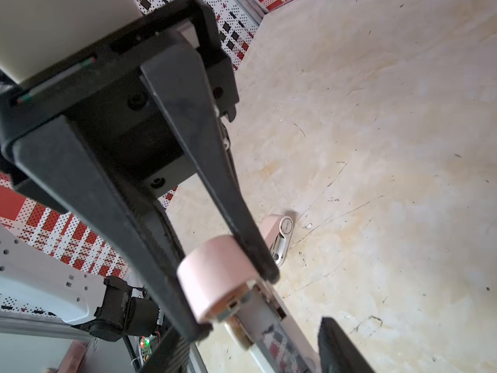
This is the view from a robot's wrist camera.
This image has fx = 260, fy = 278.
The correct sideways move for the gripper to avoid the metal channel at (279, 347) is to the left.
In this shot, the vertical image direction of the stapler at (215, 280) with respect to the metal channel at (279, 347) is up.
